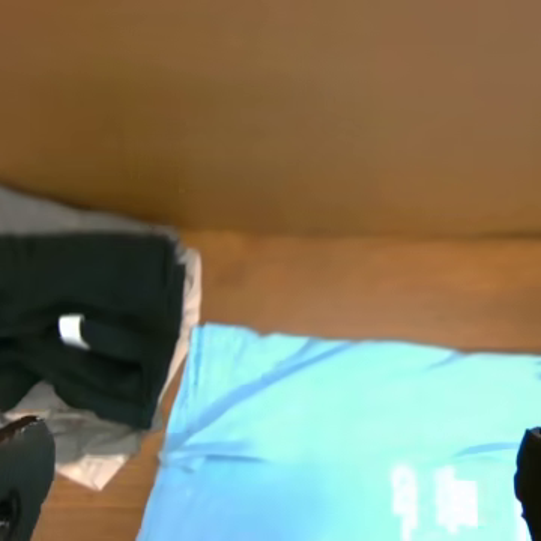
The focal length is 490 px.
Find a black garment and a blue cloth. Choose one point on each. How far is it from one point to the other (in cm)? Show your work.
Black garment: at (20, 280), depth ~ 47.1 cm
Blue cloth: at (343, 441), depth ~ 53.4 cm
Gap across the image ~ 36.6 cm
Depth gap = 53.4 - 47.1 = 6.3 cm
Straight-line distance = sqrt(gap across the image**2 + depth gap**2) = sqrt(36.6**2 + 6.3**2) = 37.1 cm
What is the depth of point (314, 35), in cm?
37.7
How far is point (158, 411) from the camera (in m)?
0.531
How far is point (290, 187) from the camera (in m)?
0.563
